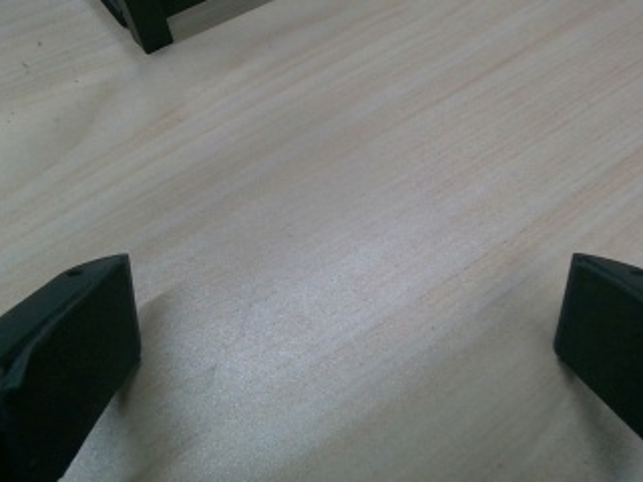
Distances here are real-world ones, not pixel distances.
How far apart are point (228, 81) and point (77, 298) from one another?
91 mm

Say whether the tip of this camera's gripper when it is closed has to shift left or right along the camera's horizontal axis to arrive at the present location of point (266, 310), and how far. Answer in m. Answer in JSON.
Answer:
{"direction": "left", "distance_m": 0.018}

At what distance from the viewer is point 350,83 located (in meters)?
0.137

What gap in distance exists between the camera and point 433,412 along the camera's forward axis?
96 mm

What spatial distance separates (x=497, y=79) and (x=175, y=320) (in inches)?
4.74

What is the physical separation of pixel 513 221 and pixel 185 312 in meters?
0.087

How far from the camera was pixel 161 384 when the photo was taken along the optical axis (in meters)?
0.096

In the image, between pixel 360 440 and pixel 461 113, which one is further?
pixel 461 113

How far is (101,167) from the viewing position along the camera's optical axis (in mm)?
120

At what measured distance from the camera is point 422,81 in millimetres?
139

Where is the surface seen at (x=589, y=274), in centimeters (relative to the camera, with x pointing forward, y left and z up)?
(7.5, -4.5, -0.6)

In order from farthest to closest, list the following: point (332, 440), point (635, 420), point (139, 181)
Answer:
point (139, 181)
point (332, 440)
point (635, 420)

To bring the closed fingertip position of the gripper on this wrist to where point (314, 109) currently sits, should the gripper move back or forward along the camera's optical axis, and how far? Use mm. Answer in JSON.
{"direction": "forward", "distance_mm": 18}

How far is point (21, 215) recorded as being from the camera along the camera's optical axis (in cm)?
11.3

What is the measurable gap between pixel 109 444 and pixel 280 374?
39 millimetres

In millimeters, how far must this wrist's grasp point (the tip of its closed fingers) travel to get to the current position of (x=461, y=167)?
46

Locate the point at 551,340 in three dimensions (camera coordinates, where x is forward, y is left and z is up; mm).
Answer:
(104, -54, -23)

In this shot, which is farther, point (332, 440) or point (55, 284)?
point (332, 440)

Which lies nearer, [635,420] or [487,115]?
[635,420]

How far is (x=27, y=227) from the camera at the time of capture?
0.111 m

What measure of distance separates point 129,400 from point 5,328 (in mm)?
42

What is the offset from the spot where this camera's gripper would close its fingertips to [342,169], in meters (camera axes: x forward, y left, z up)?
(0.009, -0.001, 0.027)

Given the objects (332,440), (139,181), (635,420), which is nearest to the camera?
(635,420)

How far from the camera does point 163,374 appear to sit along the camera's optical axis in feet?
0.318

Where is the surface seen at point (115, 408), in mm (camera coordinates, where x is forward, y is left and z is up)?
(93, 45, -37)

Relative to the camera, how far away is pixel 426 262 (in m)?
0.111

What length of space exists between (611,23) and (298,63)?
0.110 meters
